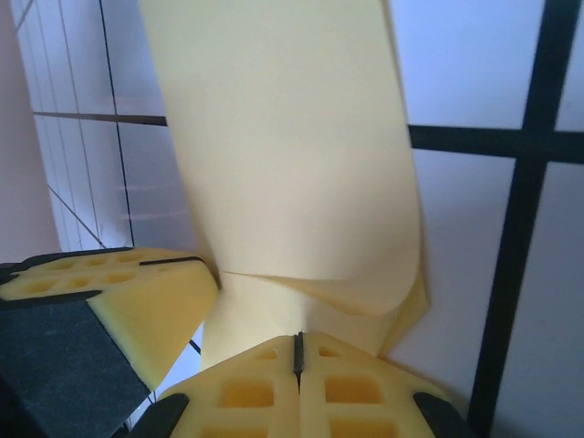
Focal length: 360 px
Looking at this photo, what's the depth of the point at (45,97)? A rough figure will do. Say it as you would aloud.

Thirty-eight centimetres

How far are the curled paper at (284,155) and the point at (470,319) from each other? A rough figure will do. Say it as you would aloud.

Six centimetres

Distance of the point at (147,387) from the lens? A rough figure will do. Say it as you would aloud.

Eleven centimetres

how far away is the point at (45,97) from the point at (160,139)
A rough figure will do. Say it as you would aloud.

Thirty-two centimetres

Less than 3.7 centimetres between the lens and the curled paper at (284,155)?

No

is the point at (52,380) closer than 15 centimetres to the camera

Yes

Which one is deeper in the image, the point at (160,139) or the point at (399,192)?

The point at (160,139)

